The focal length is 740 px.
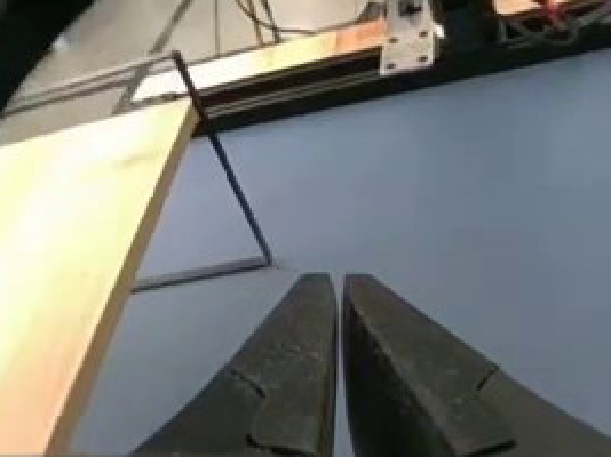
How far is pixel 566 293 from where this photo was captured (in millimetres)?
443

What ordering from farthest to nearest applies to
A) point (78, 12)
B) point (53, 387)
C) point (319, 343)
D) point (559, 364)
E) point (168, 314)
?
point (168, 314) → point (559, 364) → point (53, 387) → point (78, 12) → point (319, 343)

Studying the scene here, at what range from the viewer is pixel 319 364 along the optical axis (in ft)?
0.252

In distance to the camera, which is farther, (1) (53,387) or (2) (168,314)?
(2) (168,314)

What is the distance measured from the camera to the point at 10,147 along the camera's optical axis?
49.8cm

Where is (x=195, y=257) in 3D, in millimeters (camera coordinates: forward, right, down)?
(588, -88, 22)

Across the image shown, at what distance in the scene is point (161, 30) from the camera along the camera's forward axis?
3474mm

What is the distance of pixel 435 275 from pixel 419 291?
0.016m

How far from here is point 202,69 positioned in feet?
2.807

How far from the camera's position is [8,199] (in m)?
0.440

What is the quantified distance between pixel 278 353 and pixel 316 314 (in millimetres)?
13

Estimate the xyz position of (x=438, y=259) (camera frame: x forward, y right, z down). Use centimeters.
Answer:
(49.9, 8.7, 2.0)

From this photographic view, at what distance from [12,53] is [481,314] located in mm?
324

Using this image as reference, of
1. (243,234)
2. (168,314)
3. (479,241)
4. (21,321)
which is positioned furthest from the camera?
(243,234)

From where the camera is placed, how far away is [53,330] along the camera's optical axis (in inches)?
12.75

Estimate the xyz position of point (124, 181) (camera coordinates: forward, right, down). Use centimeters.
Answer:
(40.9, -10.1, -2.6)

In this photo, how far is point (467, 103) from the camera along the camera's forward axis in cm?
63.7

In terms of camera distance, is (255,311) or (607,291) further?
(255,311)

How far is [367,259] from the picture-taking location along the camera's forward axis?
52.2cm

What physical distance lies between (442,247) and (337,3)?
2.721 m

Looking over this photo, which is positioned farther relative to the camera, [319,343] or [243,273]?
[243,273]

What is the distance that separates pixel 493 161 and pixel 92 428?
0.341 meters

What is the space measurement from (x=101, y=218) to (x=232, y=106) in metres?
0.378
